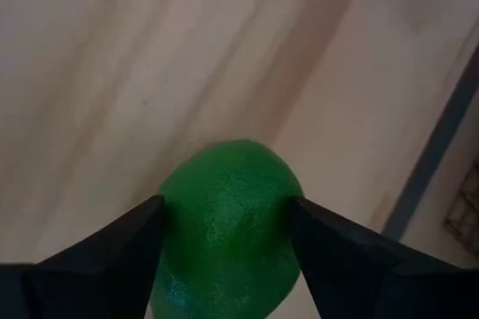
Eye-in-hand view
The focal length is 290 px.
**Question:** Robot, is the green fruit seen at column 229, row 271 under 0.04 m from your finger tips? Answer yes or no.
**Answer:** Yes

